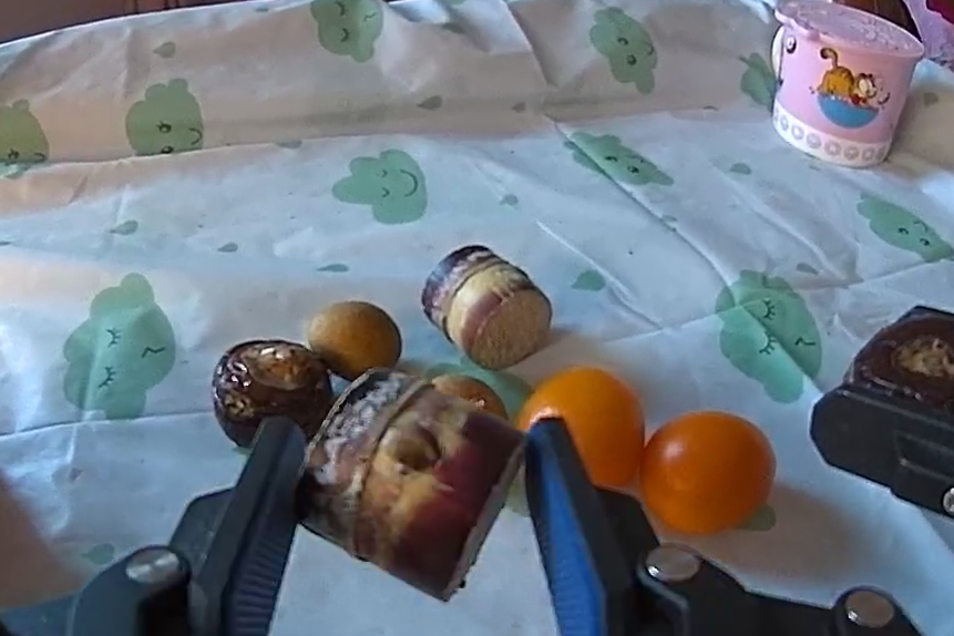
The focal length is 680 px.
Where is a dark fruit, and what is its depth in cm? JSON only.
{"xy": [269, 390], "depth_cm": 18.6}
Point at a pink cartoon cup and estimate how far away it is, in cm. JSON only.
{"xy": [842, 93], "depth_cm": 33.2}
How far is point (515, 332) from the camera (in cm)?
21.4
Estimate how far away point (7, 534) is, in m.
0.16
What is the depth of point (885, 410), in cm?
10.5
